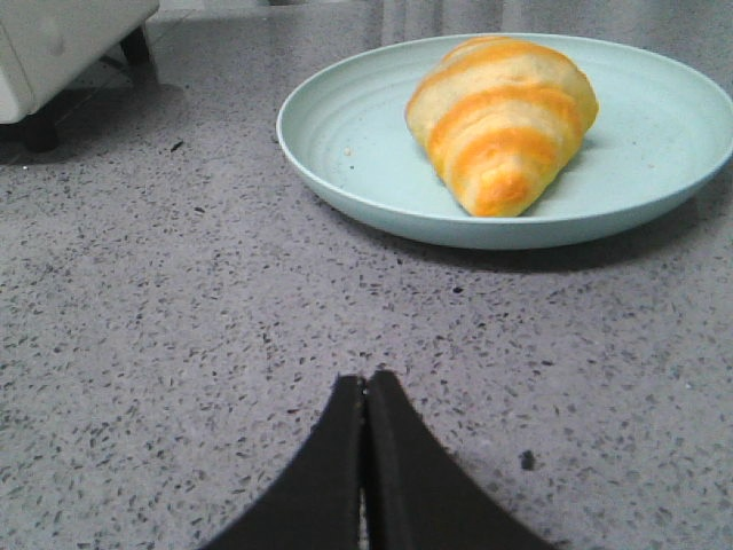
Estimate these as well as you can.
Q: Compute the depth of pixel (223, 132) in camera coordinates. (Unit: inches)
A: 12.8 inches
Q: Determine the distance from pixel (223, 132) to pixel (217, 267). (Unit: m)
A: 0.130 metres
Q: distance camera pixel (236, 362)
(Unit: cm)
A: 18.3 centimetres
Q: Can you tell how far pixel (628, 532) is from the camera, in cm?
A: 13.1 centimetres
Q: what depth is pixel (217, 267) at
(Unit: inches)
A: 8.8 inches
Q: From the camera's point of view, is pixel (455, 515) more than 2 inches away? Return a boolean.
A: True
